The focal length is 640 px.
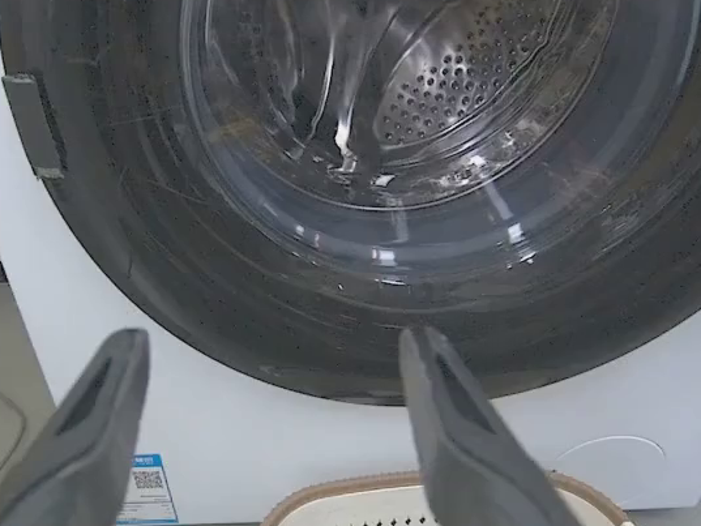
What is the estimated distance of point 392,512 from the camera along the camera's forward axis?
1.781ft

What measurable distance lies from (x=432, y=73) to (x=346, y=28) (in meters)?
0.067

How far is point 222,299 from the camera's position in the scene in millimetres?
442

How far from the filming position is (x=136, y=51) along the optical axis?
1.225ft

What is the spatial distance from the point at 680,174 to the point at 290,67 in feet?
0.846

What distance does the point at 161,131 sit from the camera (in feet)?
1.316

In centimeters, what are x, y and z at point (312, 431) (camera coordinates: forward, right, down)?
(55.3, -3.4, 14.9)

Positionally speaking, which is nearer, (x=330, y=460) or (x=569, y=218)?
(x=569, y=218)

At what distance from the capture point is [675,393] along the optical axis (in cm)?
55.6

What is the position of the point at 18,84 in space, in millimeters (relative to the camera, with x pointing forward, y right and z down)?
(343, -184, -100)

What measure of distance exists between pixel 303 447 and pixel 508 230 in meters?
0.260

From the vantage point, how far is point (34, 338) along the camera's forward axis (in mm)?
481

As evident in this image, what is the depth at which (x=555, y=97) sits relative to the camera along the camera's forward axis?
46.4 centimetres

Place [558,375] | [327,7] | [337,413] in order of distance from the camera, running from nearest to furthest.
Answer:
[327,7] → [558,375] → [337,413]

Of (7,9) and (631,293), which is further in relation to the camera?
(631,293)

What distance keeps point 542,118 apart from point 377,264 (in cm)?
15.5

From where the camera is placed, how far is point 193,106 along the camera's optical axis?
16.37 inches

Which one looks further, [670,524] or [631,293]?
[670,524]

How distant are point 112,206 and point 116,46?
9.7cm

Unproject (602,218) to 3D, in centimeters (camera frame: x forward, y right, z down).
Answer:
(45.0, 16.9, -2.9)

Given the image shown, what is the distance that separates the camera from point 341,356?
18.39 inches

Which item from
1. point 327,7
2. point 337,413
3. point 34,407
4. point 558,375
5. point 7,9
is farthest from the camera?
point 34,407

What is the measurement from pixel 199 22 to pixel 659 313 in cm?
36.1
